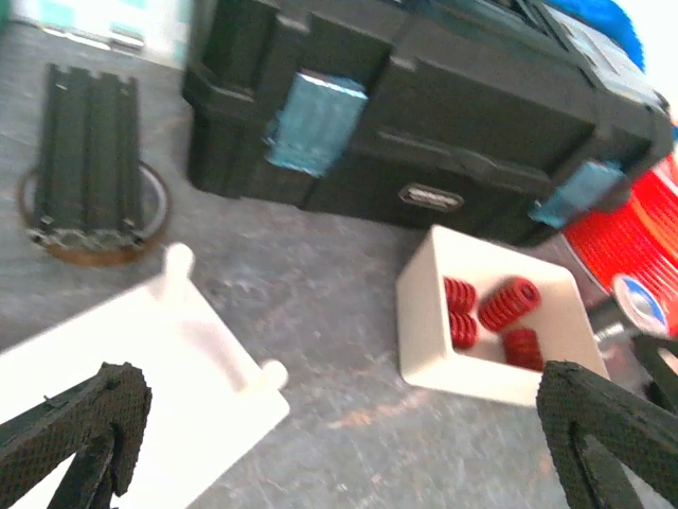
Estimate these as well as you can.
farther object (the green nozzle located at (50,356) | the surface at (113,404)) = green nozzle not found
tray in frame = yes
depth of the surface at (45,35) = 374 mm
